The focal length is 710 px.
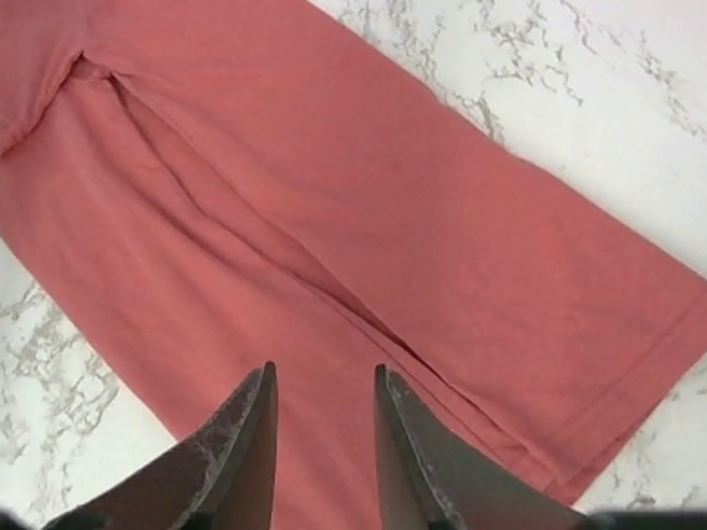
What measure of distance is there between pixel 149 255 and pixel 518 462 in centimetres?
23.8

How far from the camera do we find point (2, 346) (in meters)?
0.43

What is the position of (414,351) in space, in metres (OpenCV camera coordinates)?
(0.032, 0.046, 0.377)

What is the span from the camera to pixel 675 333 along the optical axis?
348 mm

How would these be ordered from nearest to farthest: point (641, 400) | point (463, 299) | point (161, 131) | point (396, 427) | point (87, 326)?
point (396, 427), point (641, 400), point (463, 299), point (87, 326), point (161, 131)

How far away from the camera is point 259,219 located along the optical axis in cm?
41.9

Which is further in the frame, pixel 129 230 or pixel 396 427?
pixel 129 230

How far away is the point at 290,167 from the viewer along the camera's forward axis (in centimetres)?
42.5

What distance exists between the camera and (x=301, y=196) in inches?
16.39

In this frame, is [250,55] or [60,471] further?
[250,55]

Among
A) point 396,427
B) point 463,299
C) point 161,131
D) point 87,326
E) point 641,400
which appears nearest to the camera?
point 396,427

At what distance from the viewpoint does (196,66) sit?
0.46m

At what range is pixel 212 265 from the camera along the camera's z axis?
0.41 m

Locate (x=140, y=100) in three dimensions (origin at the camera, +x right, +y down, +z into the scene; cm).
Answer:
(-13.8, -10.6, 45.6)

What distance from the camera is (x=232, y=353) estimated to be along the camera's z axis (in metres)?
0.39

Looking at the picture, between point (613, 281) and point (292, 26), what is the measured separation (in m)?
0.25

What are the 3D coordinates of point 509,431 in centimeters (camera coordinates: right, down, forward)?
(7.7, 8.3, 35.2)

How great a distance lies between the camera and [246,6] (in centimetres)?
46.4

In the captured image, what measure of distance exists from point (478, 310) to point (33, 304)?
0.886 ft

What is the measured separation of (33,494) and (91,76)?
0.27m

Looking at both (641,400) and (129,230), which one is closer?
(641,400)

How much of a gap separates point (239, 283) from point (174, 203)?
0.229 feet

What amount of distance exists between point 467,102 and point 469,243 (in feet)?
0.29
